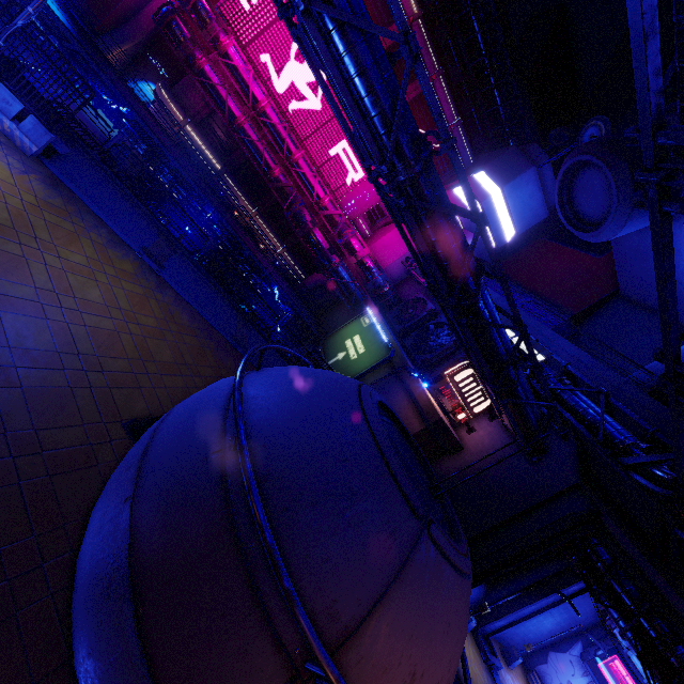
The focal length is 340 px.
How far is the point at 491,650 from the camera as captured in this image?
21.5m

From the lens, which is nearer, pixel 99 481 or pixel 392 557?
pixel 392 557

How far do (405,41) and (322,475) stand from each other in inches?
389

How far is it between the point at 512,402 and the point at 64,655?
612 inches

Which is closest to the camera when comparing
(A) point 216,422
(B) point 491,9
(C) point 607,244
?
(A) point 216,422

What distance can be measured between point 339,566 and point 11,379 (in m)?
6.67

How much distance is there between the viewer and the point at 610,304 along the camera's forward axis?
97.8 ft

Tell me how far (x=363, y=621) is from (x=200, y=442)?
10.9 feet

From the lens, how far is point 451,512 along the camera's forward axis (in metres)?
7.60

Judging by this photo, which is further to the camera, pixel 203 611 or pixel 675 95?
pixel 675 95

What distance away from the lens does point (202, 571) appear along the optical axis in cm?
425

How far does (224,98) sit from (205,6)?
651cm

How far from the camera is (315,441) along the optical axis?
208 inches

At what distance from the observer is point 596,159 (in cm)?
1884

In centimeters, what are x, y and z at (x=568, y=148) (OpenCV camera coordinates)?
(2322, -1992, 3512)

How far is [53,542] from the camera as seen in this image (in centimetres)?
542

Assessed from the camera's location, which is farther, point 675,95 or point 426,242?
point 675,95

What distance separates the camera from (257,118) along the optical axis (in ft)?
103

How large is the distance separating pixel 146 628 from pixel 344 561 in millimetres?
2502

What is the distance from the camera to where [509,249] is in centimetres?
4444

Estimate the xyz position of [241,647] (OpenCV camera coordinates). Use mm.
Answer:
(-1172, 3541, 3969)

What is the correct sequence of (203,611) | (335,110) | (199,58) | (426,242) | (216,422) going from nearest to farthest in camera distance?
(203,611)
(216,422)
(335,110)
(426,242)
(199,58)

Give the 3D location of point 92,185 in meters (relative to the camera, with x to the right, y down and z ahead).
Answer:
(-9.27, -5.82, 12.70)
